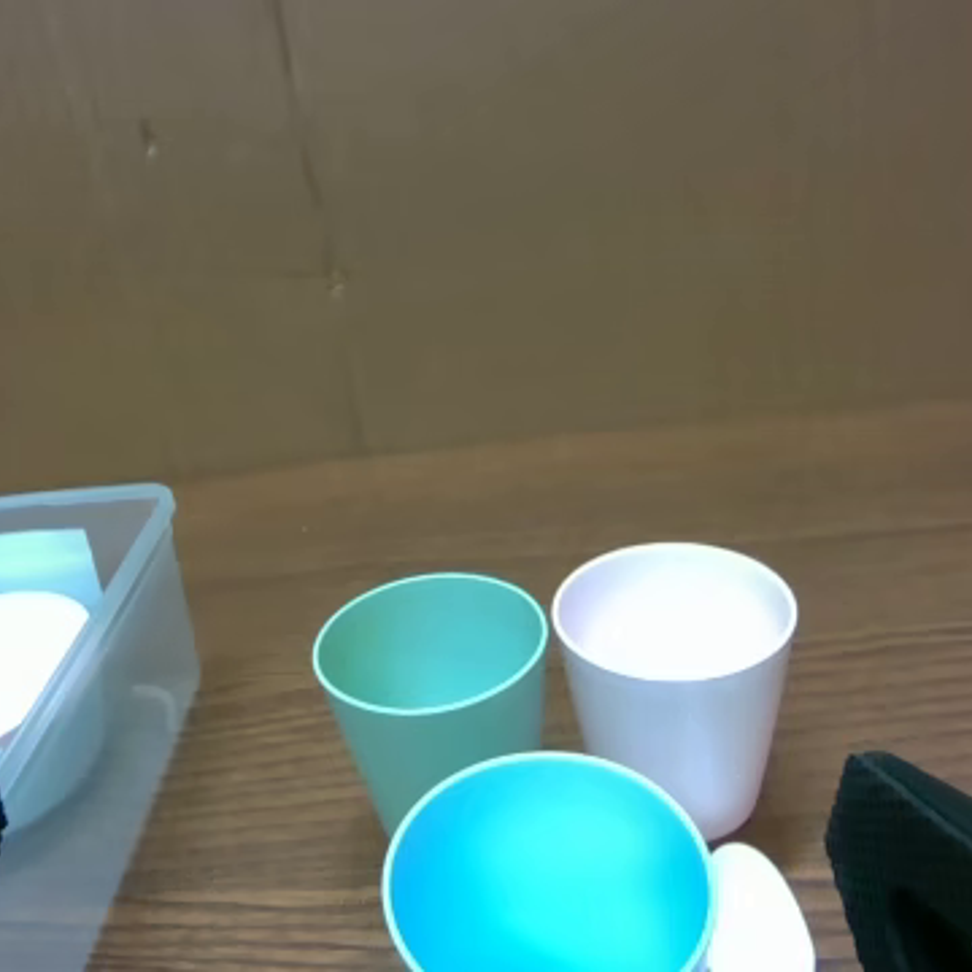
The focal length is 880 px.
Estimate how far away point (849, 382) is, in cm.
58.2
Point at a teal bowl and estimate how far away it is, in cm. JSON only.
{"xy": [546, 878], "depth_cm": 24.2}
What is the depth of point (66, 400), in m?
0.642
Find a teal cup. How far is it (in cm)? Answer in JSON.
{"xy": [430, 646], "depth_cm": 33.1}
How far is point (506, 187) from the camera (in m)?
0.548
